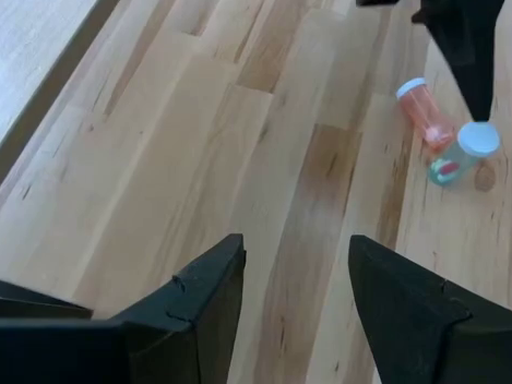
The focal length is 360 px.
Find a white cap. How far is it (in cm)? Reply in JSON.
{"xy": [478, 134], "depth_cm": 24.3}
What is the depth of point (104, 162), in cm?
29.5
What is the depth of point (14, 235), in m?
0.269
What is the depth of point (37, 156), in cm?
29.5
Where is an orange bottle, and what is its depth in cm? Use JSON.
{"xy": [435, 128], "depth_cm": 30.3}
